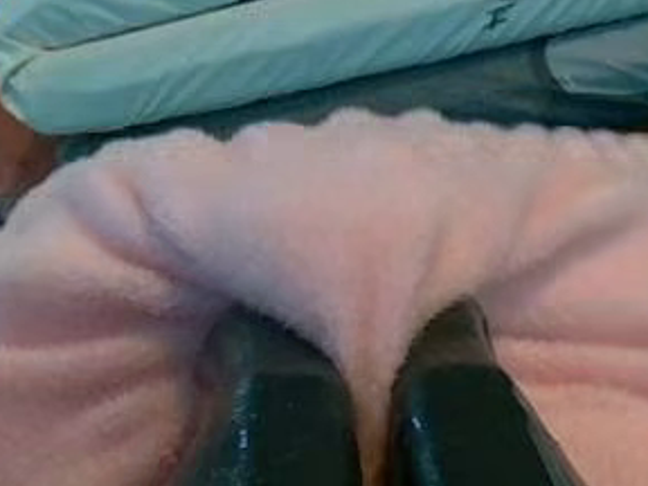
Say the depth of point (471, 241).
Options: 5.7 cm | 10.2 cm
10.2 cm
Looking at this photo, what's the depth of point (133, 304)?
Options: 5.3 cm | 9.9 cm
9.9 cm
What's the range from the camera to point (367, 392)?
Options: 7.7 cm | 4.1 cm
7.7 cm
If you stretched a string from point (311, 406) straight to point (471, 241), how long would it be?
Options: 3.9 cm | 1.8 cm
3.9 cm
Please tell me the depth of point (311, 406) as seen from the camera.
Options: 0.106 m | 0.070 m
0.070 m
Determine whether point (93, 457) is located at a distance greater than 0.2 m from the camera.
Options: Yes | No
No
